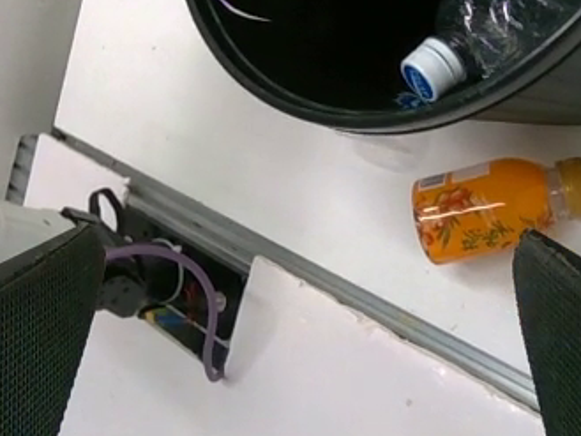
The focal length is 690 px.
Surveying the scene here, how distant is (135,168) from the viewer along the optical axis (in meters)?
0.784

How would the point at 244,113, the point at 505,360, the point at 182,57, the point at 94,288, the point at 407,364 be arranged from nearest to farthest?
the point at 94,288 < the point at 505,360 < the point at 407,364 < the point at 244,113 < the point at 182,57

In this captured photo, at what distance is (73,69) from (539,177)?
2.030ft

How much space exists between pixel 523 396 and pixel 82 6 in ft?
2.206

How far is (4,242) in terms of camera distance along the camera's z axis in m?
0.531

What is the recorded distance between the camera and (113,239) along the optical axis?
25.30 inches

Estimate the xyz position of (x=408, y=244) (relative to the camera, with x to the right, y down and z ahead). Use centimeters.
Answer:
(9.6, 2.1, 56.0)

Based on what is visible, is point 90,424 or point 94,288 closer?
point 94,288

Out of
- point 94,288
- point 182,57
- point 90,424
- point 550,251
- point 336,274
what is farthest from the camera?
point 90,424

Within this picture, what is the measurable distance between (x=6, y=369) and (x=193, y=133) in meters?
0.621

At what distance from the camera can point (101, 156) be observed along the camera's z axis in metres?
0.829

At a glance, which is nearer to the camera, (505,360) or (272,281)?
(505,360)

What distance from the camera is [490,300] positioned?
51.6cm

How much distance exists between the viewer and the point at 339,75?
0.351 meters

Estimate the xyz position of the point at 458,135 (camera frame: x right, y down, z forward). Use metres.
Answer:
(0.131, -0.065, 0.528)

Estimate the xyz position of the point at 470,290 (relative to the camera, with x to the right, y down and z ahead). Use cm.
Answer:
(13.8, 5.5, 52.6)

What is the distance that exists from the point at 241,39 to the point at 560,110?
169mm

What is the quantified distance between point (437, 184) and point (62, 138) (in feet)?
1.860

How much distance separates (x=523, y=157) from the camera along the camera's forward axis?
19.51 inches

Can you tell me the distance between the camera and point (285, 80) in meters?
0.308

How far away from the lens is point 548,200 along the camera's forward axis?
0.443 m

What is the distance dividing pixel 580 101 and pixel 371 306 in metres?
0.292

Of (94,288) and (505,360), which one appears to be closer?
(94,288)
